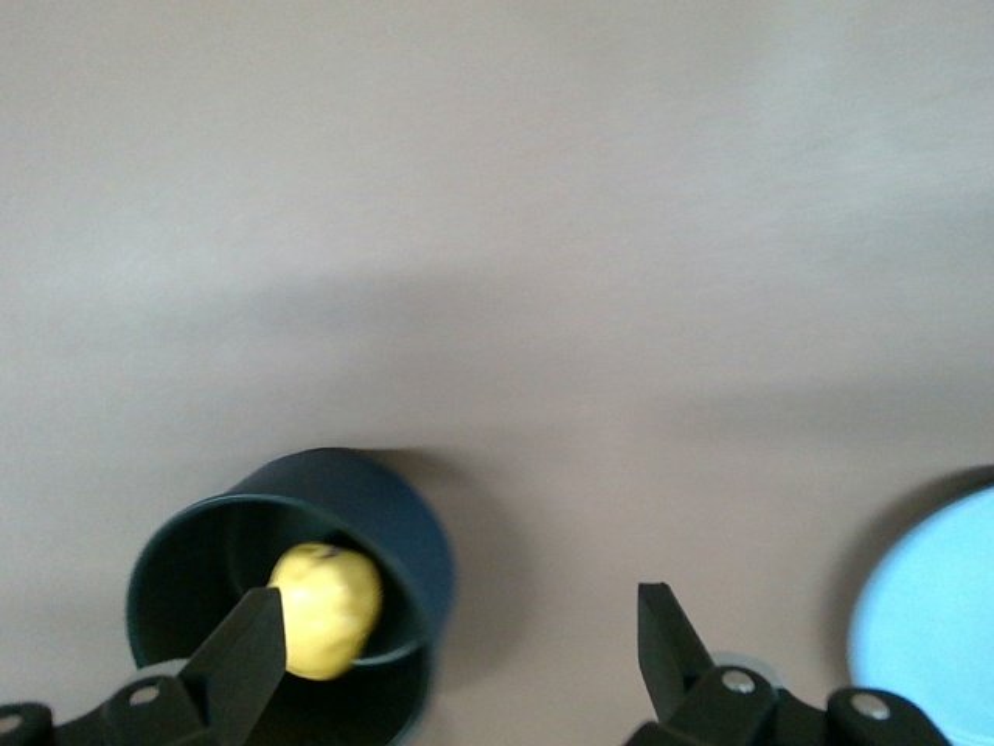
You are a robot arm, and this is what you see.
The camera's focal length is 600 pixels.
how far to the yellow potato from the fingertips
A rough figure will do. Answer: 202mm
